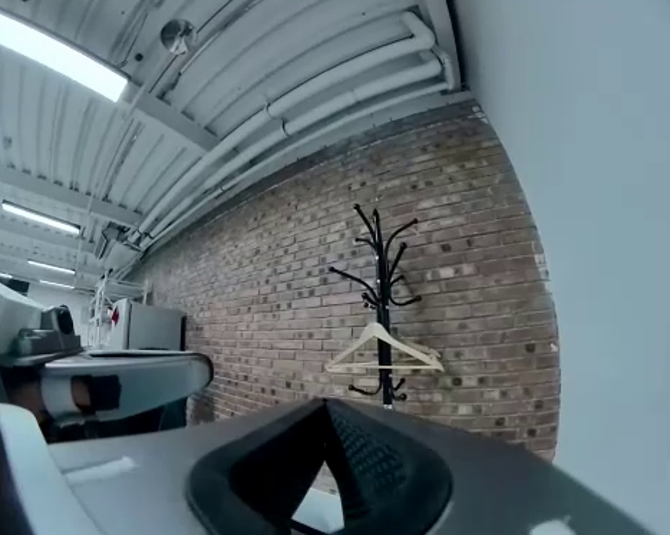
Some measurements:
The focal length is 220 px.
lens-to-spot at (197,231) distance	203cm
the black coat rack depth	77cm
